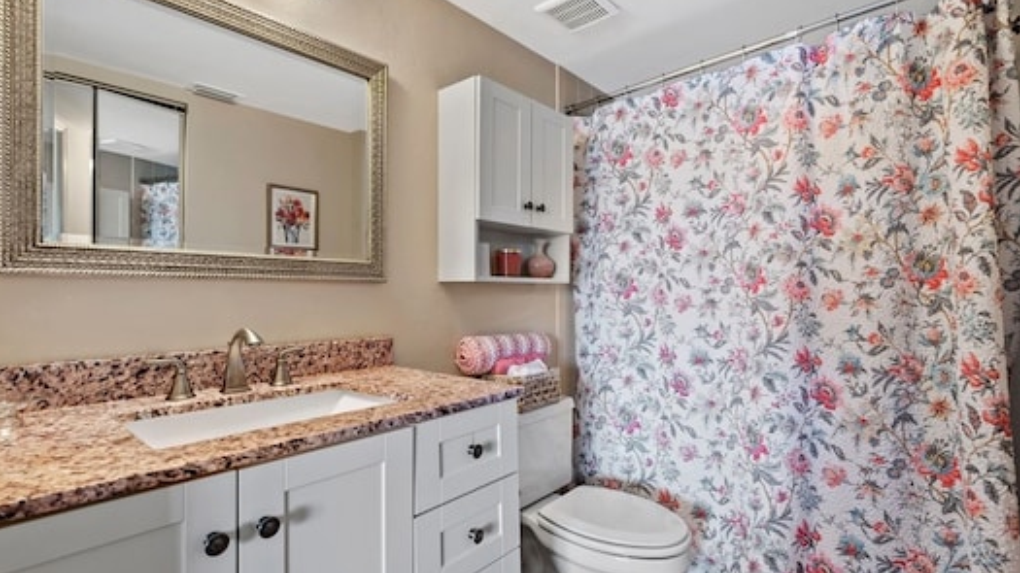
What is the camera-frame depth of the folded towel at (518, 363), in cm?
188.9
